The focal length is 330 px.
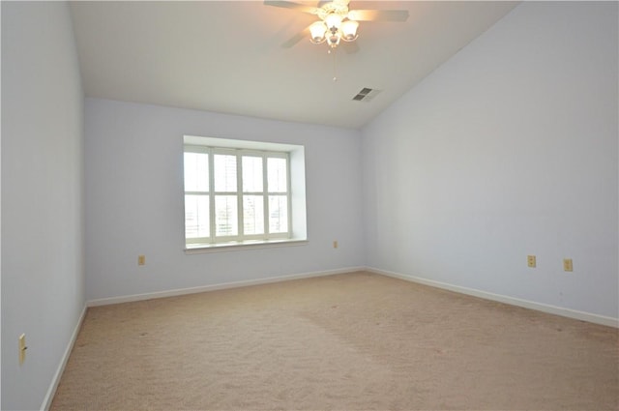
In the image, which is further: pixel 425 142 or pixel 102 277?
pixel 425 142

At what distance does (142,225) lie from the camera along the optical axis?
3803 mm

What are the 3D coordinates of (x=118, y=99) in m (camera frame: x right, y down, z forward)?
(-2.15, -1.20, 3.70)

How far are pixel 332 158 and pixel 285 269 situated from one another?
6.08 ft

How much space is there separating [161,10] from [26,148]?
189cm

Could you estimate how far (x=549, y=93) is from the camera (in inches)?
118

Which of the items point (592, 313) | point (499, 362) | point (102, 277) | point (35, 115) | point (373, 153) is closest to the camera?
point (35, 115)

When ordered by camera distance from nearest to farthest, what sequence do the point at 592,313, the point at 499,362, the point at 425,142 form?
the point at 499,362
the point at 592,313
the point at 425,142

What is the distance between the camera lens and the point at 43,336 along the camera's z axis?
63.2 inches

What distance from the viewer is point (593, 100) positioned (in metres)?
2.73

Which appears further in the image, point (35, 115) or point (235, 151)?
point (235, 151)

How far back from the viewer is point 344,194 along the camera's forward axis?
522 centimetres

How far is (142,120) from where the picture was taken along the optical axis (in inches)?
152

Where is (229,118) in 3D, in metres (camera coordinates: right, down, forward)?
(-1.07, -1.16, 4.38)

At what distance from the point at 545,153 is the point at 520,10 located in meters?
1.42

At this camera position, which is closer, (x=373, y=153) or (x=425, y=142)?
(x=425, y=142)

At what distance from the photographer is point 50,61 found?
1854 mm

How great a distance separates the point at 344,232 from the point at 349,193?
0.62 m

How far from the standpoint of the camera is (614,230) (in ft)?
8.59

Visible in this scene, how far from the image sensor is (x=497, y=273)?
135 inches

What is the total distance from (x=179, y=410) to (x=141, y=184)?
287cm

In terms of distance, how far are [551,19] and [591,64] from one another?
570mm

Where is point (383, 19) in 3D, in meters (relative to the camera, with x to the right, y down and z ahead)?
(0.57, -1.43, 2.53)
